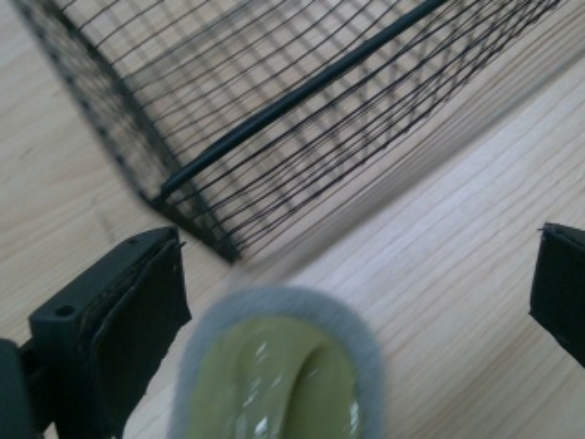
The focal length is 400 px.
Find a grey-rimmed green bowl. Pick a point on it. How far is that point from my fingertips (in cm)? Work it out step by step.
Where the fingertips would meet: pixel (350, 246), depth ≈ 11.4 cm
Grey-rimmed green bowl: pixel (280, 366), depth ≈ 14.6 cm
Forward = object depth - fingertip depth = 14.6 - 11.4 = 3.2 cm
Right of the fingertips ≈ -2.3 cm
Down from the fingertips ≈ 4.7 cm
Total distance = sqrt(forward^2 + right^2 + down^2) = sqrt(3.2^2 + (-2.3)^2 + 4.7^2) = 6.1 cm
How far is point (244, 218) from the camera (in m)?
0.19
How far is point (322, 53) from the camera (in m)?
0.22
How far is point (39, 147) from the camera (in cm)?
22.5
